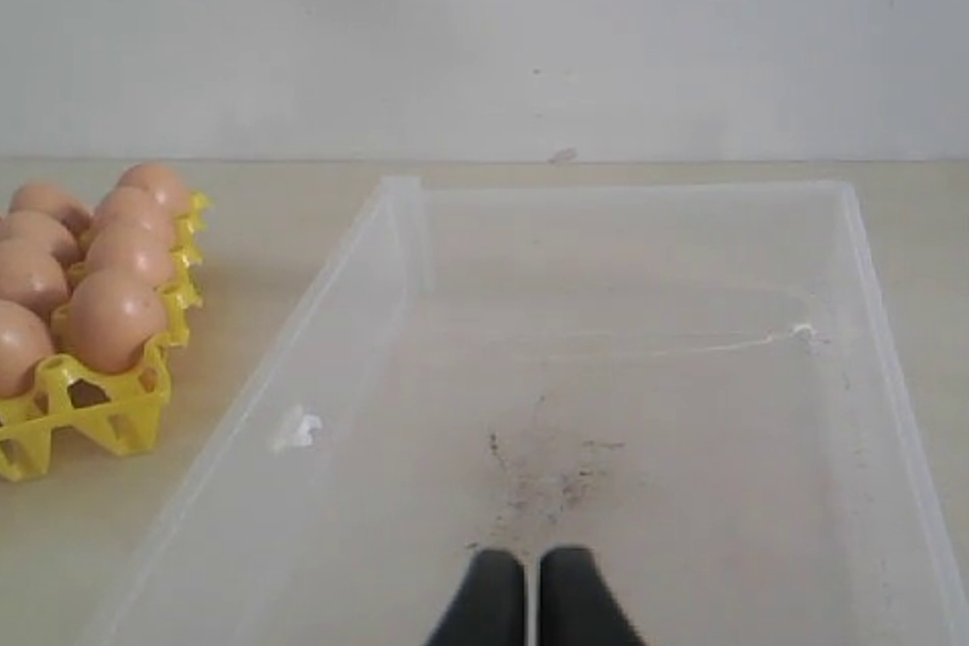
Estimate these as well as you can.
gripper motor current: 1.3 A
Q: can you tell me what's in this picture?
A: a dark two-fingered gripper is over an empty see-through bin, with a yellow tray of brown eggs off to the left on a pale surface.
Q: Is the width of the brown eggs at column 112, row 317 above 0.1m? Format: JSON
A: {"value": false}
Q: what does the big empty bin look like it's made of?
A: clear plastic
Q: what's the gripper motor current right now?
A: the gripper motor current is 1.3 A.
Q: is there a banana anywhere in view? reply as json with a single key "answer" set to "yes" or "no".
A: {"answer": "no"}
